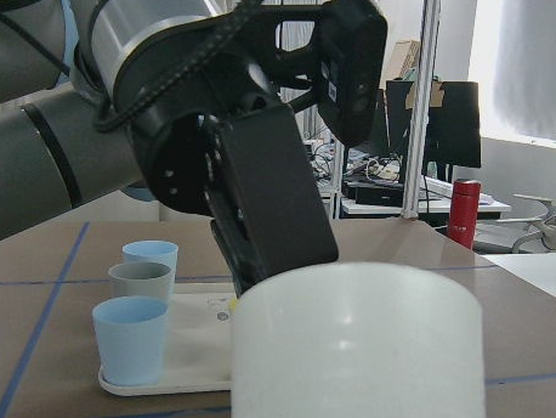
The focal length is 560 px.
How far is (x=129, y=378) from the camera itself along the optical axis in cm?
58.3

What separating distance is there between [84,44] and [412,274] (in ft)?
0.928

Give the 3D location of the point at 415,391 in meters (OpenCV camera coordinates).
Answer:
(0.034, 0.045, 0.136)

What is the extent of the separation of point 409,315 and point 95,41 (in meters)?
0.267

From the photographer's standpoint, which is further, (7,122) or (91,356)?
(91,356)

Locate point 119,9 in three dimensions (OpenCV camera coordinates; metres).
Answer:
(-0.087, -0.110, 0.321)

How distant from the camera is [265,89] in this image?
0.934ft

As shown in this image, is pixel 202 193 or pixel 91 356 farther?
pixel 91 356

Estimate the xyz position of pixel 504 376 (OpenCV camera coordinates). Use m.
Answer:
(0.270, 0.200, 0.647)

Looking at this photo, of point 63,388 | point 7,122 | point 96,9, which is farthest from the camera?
point 63,388

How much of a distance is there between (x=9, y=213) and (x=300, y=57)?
8.29 inches

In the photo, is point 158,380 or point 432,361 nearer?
point 432,361

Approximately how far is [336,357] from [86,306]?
746 mm

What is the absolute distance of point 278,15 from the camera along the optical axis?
311mm

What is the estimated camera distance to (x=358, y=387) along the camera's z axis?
137mm

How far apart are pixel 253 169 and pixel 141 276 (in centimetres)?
53.6

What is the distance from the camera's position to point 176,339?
72.1 cm

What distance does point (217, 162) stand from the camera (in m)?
0.261

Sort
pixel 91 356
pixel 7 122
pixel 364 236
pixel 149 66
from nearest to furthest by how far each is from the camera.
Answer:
pixel 149 66 < pixel 7 122 < pixel 91 356 < pixel 364 236

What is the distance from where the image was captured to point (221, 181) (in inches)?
10.43

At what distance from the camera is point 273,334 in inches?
5.97

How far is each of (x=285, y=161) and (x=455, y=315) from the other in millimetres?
117

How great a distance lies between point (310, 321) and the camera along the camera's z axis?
14.7 cm
